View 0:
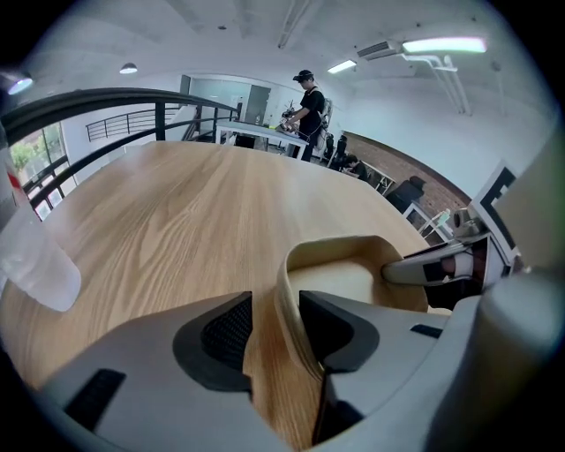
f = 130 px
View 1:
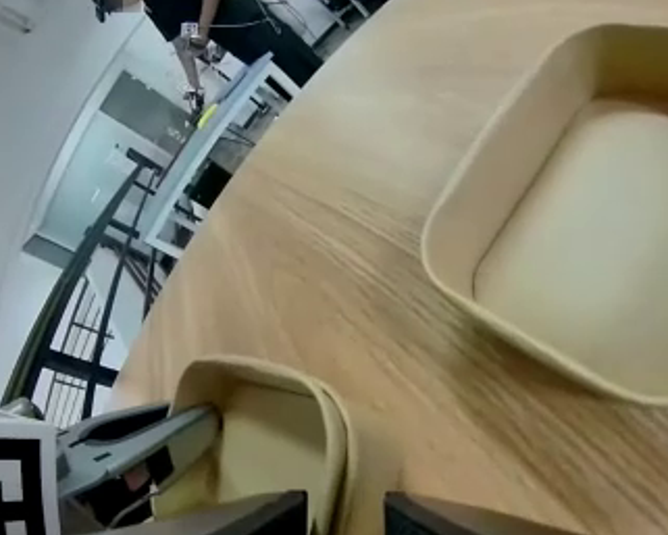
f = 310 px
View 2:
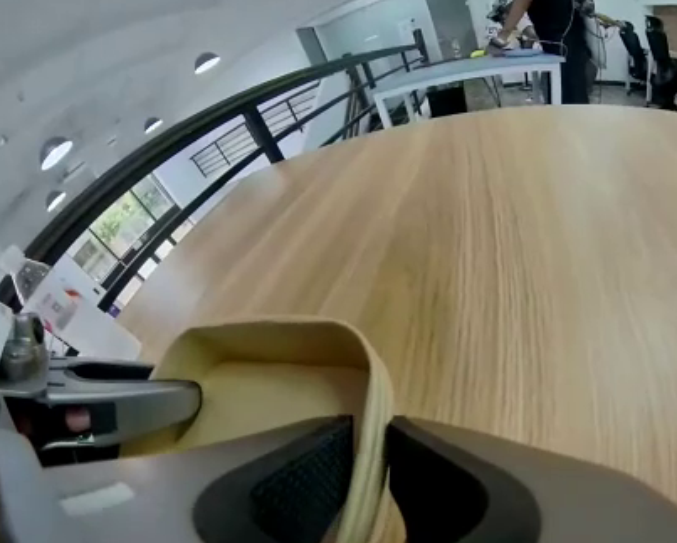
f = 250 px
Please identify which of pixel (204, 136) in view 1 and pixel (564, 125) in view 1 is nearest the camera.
Pixel (564, 125) in view 1.

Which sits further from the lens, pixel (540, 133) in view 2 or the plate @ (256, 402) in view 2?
Pixel (540, 133) in view 2.

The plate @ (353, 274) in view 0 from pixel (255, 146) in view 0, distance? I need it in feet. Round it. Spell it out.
Fourteen feet.

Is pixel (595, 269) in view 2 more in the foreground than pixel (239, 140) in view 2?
Yes.

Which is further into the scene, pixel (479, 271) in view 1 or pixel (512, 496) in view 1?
Pixel (479, 271) in view 1.

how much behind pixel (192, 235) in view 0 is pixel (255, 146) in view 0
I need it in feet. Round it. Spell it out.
Eleven feet.

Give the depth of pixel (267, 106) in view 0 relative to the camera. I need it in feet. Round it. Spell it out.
Fourteen feet.

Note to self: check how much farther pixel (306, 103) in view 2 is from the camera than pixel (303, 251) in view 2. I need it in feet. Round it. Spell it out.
Fifteen feet.

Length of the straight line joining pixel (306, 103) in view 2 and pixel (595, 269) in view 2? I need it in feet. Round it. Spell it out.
Twenty feet.

